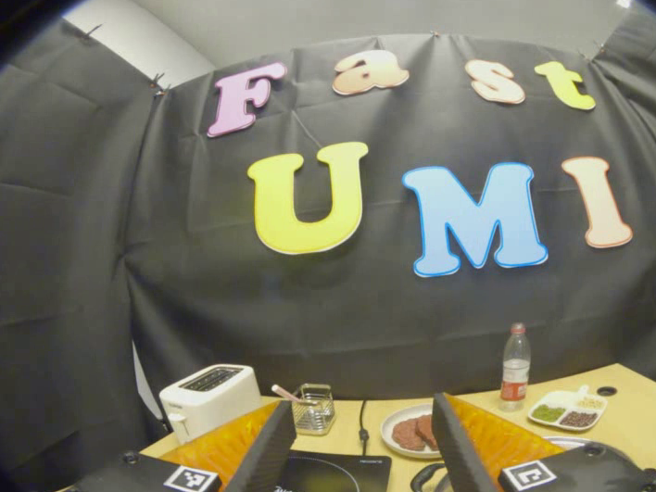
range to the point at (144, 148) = 99 centimetres.
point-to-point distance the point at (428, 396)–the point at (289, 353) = 40 centimetres.
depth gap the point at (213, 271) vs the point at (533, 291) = 20 centimetres.
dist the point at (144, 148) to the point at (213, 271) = 72 centimetres.
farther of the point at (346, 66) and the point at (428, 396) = The point at (346, 66).
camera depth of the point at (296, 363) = 75 centimetres.
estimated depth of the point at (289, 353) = 76 centimetres.
